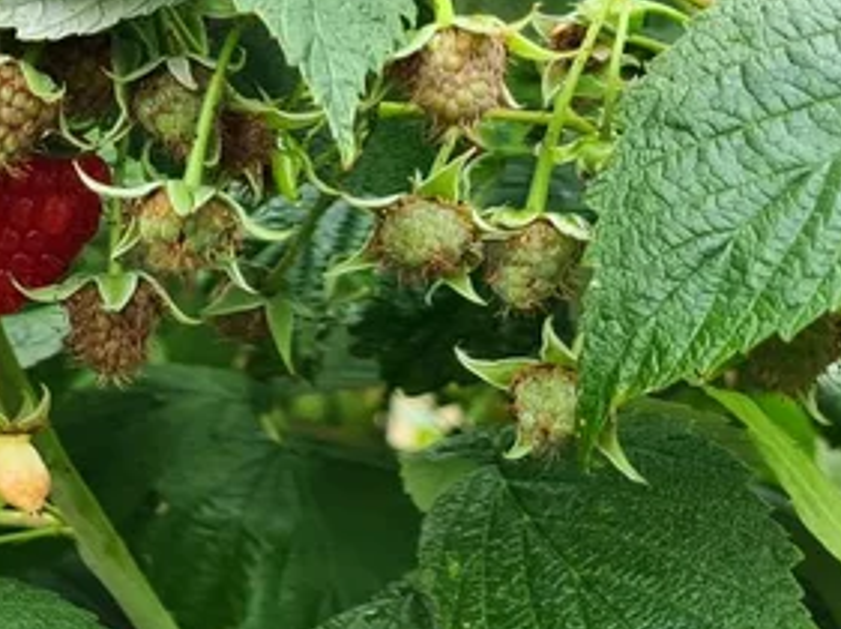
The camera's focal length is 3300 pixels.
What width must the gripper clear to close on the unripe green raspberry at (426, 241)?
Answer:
About 1.3 cm
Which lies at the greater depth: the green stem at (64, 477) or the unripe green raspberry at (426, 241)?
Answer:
The green stem
